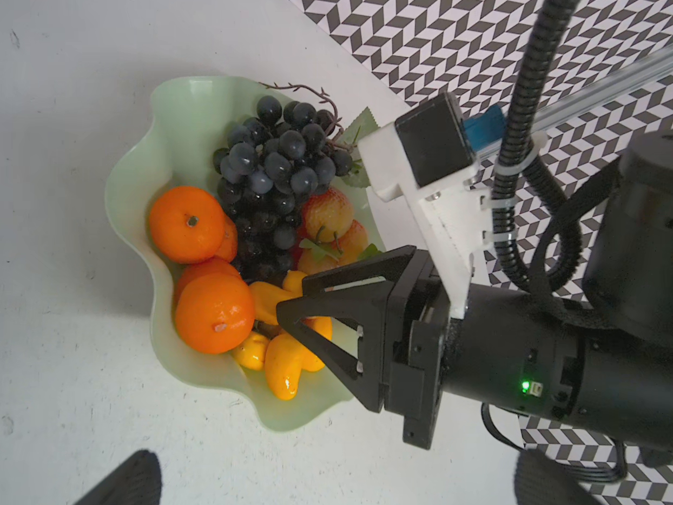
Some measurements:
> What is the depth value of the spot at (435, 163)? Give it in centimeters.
16.4
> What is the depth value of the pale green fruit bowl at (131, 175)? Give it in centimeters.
17.9
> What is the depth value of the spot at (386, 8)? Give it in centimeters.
49.0
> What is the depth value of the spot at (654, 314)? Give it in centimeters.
13.7
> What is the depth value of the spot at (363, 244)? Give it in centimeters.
30.2
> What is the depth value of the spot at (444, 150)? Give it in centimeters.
16.2
